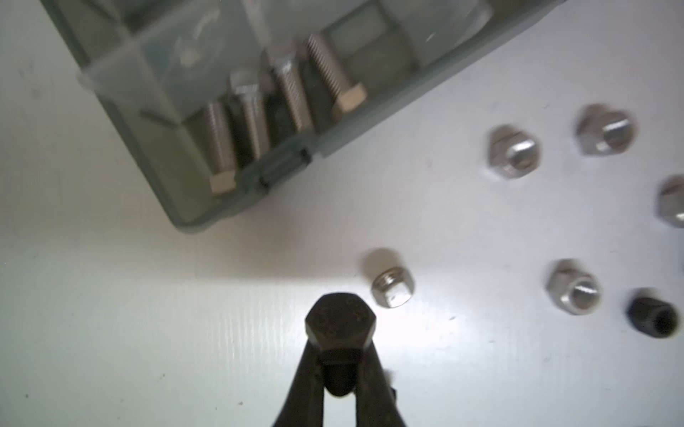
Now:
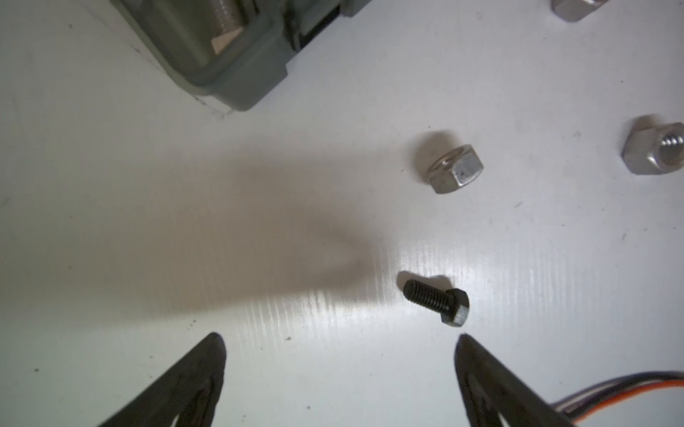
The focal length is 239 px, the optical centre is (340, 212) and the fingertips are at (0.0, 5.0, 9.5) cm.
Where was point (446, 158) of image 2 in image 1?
[391, 273]
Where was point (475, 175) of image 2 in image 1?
[404, 301]
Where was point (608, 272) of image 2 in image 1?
[531, 391]
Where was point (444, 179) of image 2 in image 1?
[380, 298]
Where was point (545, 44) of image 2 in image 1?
[484, 192]
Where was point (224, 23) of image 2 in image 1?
[223, 161]
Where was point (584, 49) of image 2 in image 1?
[517, 200]
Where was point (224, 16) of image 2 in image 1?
[224, 156]
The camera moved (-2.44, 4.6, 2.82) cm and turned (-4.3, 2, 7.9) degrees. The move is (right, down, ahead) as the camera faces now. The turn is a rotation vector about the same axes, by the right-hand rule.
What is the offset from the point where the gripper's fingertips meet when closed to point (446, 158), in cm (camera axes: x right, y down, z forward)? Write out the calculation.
Match in image 1: (391, 273)
Lens distortion: small
Corrected for the turn = (391, 273) rotated by (4.3, -2, -7.9) degrees = (388, 247)
Parallax in y = 247 - 158 = 89 px
Pixels from centre = 247 - 212 = 35 px
Depth = (focal length · move down - pixels from centre · move ahead) / parallax = (239 · 4.6 - 35 · 2.82) / 89 = (1099.4 - 98.7) / 89 = 1000.7 / 89 = 11.2 cm
Right of the camera = (x - centre x) · depth / focal length = (446 - 340) · 11.2 / 239 = 5.0 cm
Down from the camera = (y - centre y) · depth / focal length = (158 - 212) · 11.2 / 239 = -2.5 cm
From the fingertips = (right, down, depth) - fingertips = (5.0, -2.5, 11.2) - (0.0, 5.0, 9.5) = (5.0, -7.5, 1.7) cm
Would the fingertips close on that exact spot? no
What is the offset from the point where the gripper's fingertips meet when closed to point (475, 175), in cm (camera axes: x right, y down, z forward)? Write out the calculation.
Match in image 1: (404, 301)
Lens distortion: small, but non-square pixels can throw off triangulation
Estimated depth ≈ 10.6 cm
Right of the camera = (x - centre x) · depth / focal length = (475 - 340) · 10.6 / 239 = 6.0 cm
Down from the camera = (y - centre y) · depth / focal length = (175 - 212) · 10.6 / 239 = -1.6 cm
From the fingertips = (right, down, depth) - fingertips = (6.0, -1.6, 10.6) - (0.0, 5.0, 9.5) = (6.0, -6.6, 1.1) cm
Would the fingertips close on that exact spot? no
